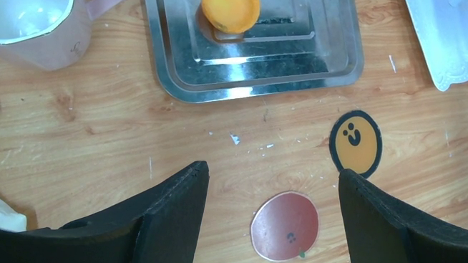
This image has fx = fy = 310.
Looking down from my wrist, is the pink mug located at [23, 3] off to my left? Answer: Yes.
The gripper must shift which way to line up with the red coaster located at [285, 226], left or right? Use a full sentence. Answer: From the hand's current position, the red coaster located at [285, 226] is to the right.
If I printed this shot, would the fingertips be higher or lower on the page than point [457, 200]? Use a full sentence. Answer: In the shot, the fingertips appear higher than point [457, 200].
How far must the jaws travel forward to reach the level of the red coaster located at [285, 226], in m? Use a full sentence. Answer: Only counting the approach direction, the red coaster located at [285, 226] is forward of the fingertip plane by 0.070m.
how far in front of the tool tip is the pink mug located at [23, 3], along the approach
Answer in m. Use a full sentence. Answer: The axial distance from the jaws to the pink mug located at [23, 3] is 0.172m.
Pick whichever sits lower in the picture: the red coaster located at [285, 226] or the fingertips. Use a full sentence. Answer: The red coaster located at [285, 226] is lower in the picture.
